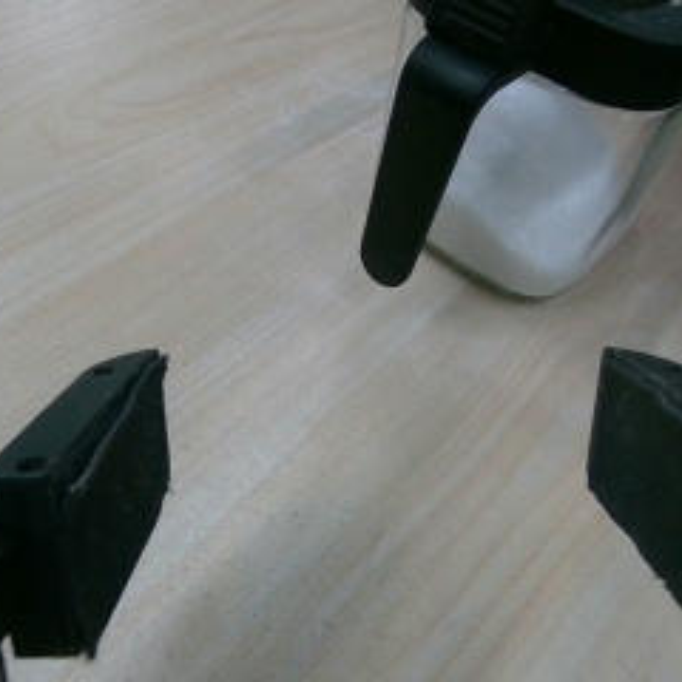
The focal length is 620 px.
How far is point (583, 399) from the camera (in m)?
0.17
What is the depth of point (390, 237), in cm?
14.9
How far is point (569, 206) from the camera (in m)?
0.16
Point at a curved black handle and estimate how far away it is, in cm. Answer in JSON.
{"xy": [450, 80], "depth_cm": 12.3}
